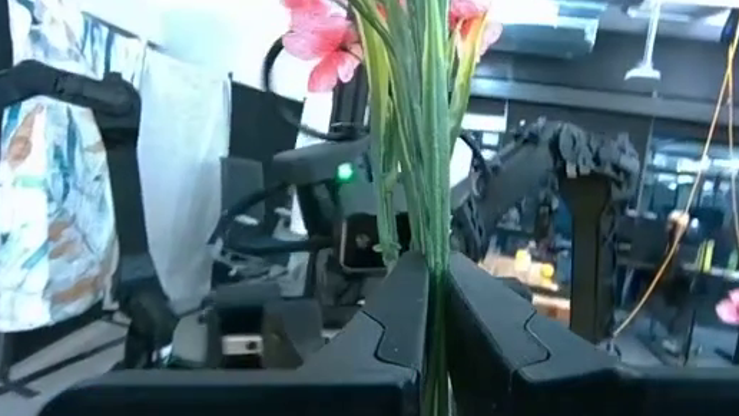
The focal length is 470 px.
Input: Which is closer to the camera if you compare the stems at pixel (427,131) and the spot at pixel (706,152)? Answer in a sentence.
Output: It looks like the stems at pixel (427,131) is nearer.
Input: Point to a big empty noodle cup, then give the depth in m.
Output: I can't see the big empty noodle cup here.
